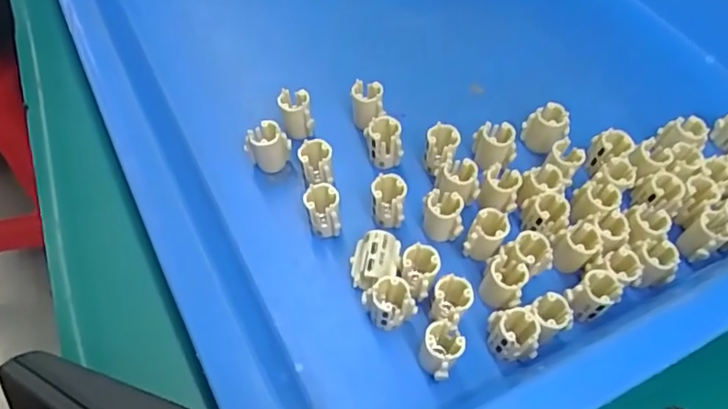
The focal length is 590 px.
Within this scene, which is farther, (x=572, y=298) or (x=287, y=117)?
(x=287, y=117)

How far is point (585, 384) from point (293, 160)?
15.6cm

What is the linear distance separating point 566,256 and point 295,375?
117mm

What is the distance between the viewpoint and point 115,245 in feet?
0.92

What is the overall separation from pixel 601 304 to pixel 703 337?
0.04 metres

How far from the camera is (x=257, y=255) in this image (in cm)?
24.6

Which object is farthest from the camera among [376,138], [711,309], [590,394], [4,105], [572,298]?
[4,105]

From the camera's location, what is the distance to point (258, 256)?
0.806ft

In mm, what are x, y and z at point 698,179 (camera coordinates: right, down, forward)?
(144, -11, 252)

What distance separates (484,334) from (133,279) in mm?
160

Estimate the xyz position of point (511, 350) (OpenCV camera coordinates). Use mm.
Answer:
(54, 54, 216)

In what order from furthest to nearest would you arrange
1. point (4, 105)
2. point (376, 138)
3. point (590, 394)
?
point (4, 105) > point (376, 138) > point (590, 394)

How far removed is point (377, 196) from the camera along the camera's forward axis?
9.42 inches

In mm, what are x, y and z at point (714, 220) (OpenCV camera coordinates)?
(146, 7, 243)

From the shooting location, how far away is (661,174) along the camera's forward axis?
0.25m

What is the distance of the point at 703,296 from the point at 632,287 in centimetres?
3.4

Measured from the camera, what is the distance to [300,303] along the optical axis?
0.24 meters

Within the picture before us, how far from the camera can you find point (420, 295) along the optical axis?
22.4 centimetres

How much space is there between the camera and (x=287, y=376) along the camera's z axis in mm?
216

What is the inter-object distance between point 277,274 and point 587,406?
4.94 inches

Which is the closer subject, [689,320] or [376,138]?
[689,320]

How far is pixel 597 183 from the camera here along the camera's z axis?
0.814ft

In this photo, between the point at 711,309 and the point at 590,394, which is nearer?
the point at 590,394
